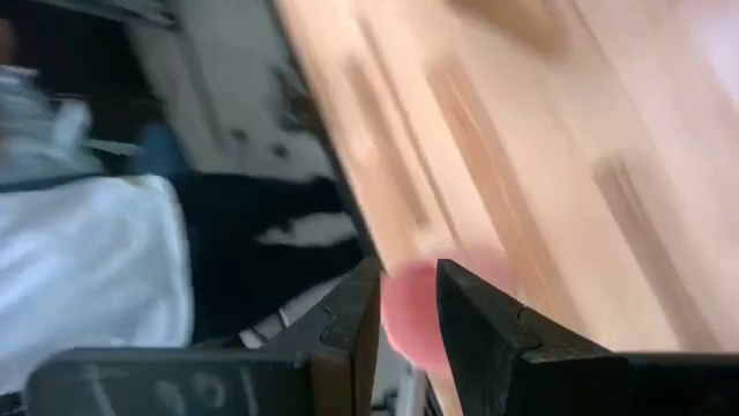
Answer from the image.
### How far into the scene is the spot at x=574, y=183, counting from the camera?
About 28.1 centimeters

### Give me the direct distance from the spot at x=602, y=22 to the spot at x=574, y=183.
About 11.3 centimeters

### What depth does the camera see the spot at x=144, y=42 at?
About 261.5 centimeters

